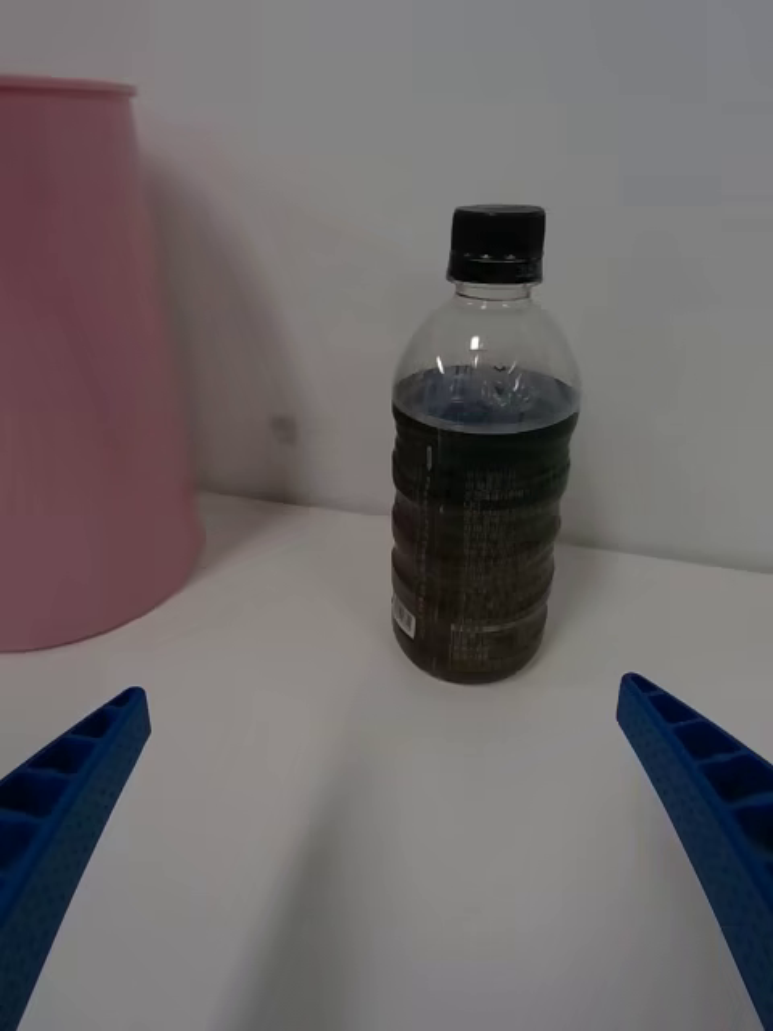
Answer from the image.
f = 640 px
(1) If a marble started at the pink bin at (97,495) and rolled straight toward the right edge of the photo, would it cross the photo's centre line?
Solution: Yes
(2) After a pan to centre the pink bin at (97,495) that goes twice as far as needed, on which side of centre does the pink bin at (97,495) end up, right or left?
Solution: Right
